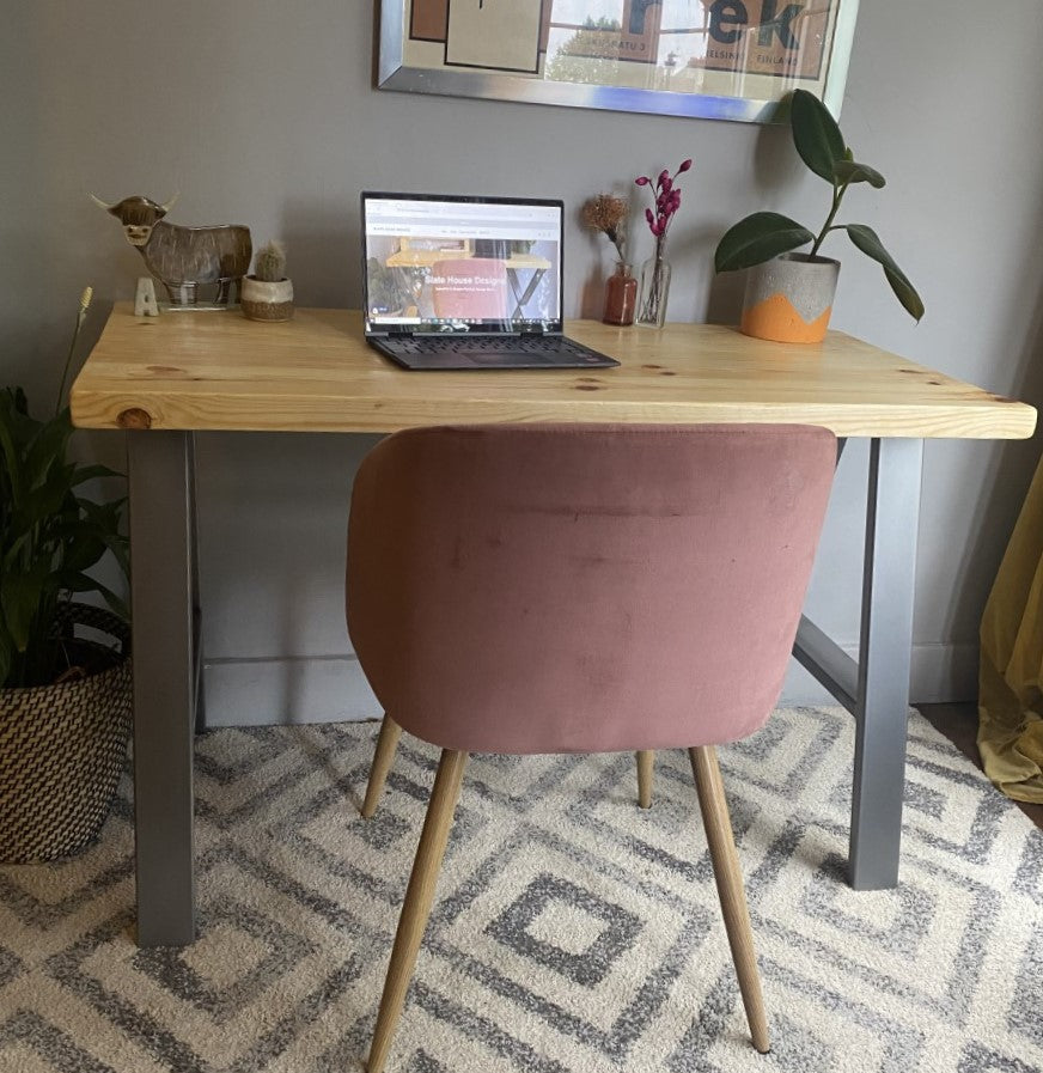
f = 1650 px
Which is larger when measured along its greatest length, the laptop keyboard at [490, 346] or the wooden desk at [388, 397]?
The wooden desk
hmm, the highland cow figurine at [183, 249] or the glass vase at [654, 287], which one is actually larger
The highland cow figurine
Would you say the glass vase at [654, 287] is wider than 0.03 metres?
Yes
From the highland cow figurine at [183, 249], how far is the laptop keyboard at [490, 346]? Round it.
Around 0.5 metres
